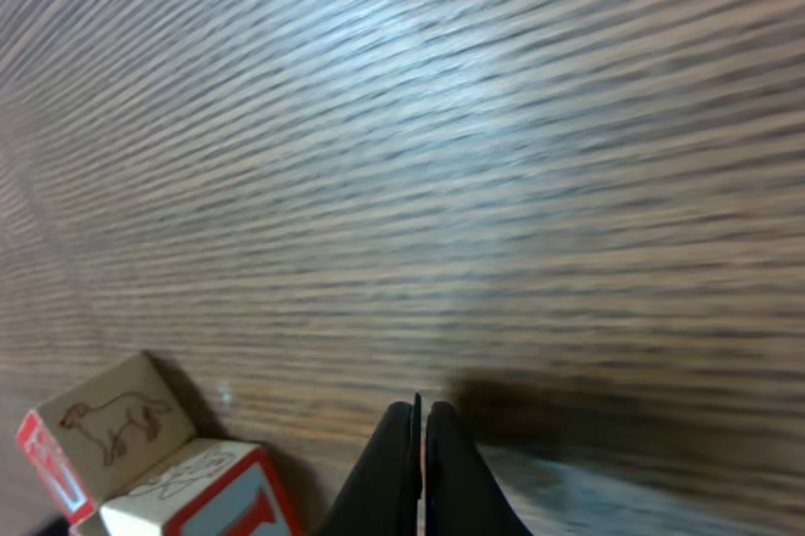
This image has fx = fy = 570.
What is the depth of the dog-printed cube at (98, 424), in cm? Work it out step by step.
Actual size ≈ 2.7 cm
Opposite edges: (74, 388), (133, 477)
Size in pixels = √((133 - 74)² + (477 - 388)²) = 107 px
Distance = focal length · actual size / size in pixels = 570 · 2.7 / 107 = 14.4 cm
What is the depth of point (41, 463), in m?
0.146
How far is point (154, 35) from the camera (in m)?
0.109
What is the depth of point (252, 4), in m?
0.093
